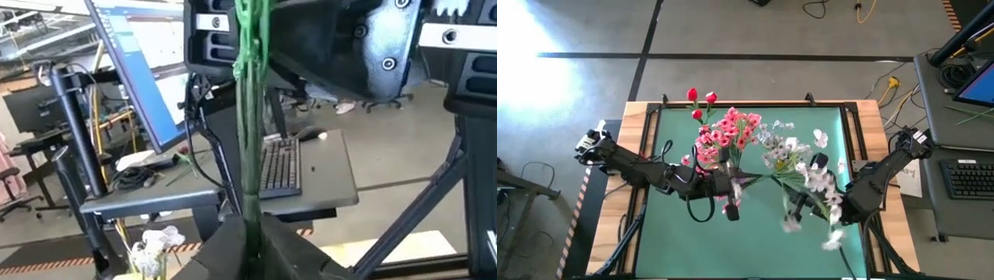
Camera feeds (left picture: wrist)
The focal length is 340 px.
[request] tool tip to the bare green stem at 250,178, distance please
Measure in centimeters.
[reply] 2.0cm
